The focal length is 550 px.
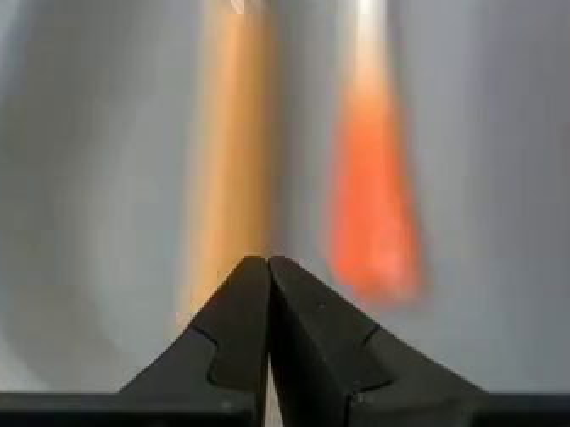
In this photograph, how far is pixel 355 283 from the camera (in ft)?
0.43

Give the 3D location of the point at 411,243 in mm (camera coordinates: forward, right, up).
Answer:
(131, 29, -7)

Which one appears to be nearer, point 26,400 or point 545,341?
point 26,400

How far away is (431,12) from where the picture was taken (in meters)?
0.13

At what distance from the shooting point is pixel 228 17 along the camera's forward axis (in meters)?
0.13

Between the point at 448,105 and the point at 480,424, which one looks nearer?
the point at 480,424

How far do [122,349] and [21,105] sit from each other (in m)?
0.06

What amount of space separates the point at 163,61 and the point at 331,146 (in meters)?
0.05

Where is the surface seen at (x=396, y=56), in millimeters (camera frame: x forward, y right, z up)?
(134, 26, 38)

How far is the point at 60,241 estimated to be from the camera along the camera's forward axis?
12.9 centimetres

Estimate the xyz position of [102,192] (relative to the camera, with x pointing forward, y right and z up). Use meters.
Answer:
(0.131, -0.045, 0.005)

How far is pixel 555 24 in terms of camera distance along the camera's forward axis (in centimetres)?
13.2

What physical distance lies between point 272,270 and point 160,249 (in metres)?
0.04

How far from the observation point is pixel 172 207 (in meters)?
0.13

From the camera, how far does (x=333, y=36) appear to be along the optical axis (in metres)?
0.13

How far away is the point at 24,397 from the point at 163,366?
0.03 metres

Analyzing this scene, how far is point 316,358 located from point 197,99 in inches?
3.11

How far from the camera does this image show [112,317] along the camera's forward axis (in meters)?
0.13

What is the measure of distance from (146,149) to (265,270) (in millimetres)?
51

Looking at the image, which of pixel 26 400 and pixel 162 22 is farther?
pixel 162 22

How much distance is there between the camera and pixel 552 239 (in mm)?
132
